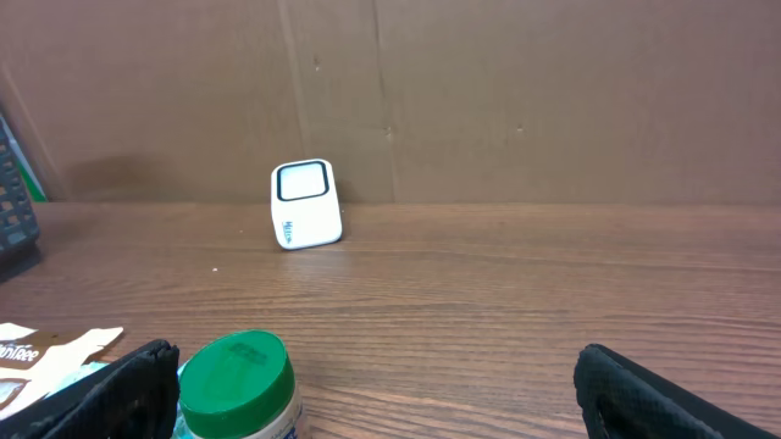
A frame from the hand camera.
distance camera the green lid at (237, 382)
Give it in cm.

In camera coordinates, the green lid at (237, 382) has a depth of 22.9 cm.

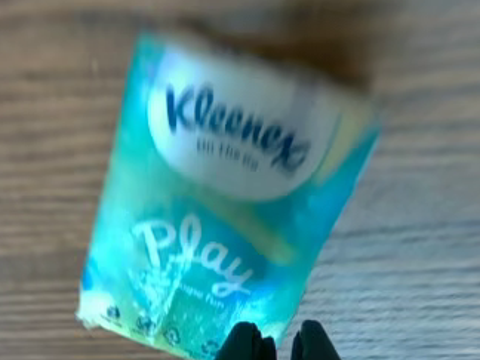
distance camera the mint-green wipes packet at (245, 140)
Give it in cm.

In camera coordinates, the mint-green wipes packet at (245, 140) has a depth of 9.5 cm.

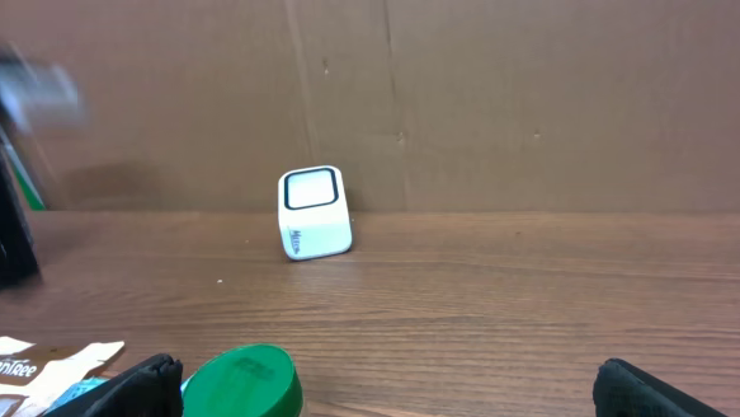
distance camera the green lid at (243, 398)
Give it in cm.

In camera coordinates, the green lid at (243, 398) has a depth of 22.9 cm.

